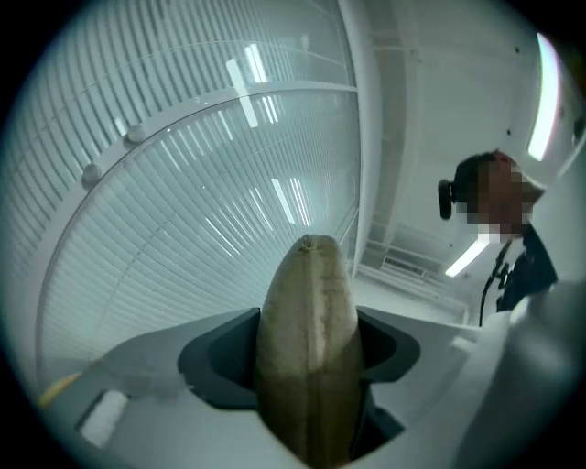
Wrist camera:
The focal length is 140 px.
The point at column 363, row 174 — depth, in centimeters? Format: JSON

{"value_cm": 117.1}

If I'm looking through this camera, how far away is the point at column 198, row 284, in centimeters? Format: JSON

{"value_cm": 33.1}

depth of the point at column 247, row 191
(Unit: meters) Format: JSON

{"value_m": 0.384}

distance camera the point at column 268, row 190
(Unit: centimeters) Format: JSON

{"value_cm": 44.5}

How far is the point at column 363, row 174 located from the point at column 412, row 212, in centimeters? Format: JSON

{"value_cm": 158.3}

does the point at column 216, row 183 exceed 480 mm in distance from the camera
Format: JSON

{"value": false}

